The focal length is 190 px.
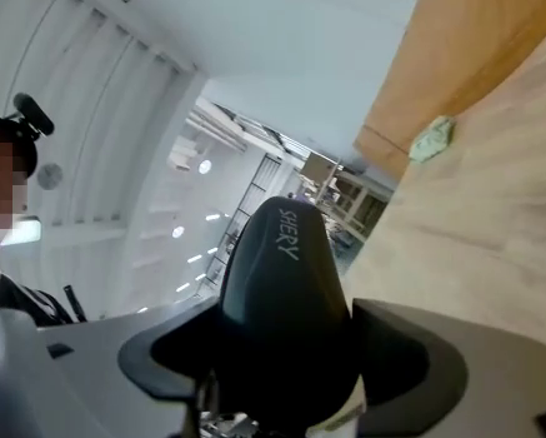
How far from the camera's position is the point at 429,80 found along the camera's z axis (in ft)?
1.278

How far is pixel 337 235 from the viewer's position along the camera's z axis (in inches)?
94.04

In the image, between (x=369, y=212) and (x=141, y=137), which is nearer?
(x=141, y=137)

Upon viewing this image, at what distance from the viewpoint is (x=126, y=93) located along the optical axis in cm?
124.4

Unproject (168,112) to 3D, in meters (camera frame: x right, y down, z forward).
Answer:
(-1.069, -1.053, 1.603)

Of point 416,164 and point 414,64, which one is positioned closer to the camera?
point 414,64

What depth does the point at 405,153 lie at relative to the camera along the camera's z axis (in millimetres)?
902

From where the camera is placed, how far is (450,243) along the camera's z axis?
0.868ft

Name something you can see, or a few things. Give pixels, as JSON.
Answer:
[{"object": "case", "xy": [285, 292]}]

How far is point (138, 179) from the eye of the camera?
5.804ft

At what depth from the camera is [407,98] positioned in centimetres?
52.8

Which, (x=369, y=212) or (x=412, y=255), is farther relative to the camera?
(x=369, y=212)

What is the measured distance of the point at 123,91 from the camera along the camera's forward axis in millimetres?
1209

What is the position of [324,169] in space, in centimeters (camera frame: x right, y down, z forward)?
(60.2, -58.1, 212.2)

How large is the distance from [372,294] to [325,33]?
0.917 meters

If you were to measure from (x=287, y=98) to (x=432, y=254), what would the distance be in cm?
141.1

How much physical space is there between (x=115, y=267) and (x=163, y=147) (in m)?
1.614

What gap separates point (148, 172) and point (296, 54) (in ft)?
5.747
